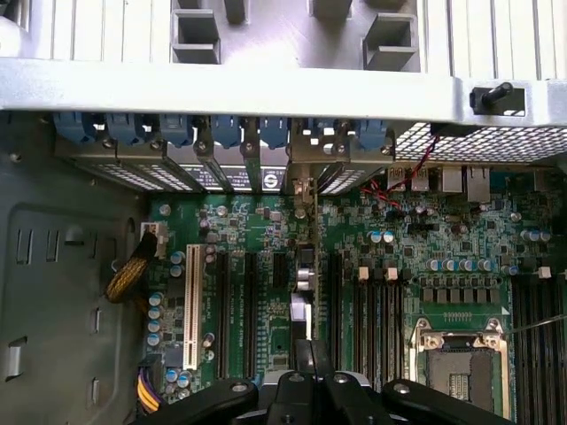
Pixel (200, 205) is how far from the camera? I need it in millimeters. 261 mm
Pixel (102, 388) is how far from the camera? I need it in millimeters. 201 mm
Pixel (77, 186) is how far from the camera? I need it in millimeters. 171 mm
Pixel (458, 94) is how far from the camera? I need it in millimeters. 117 mm
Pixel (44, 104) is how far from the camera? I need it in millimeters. 108 mm
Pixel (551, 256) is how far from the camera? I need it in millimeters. 270 mm
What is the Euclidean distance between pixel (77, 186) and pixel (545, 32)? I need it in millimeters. 402 mm
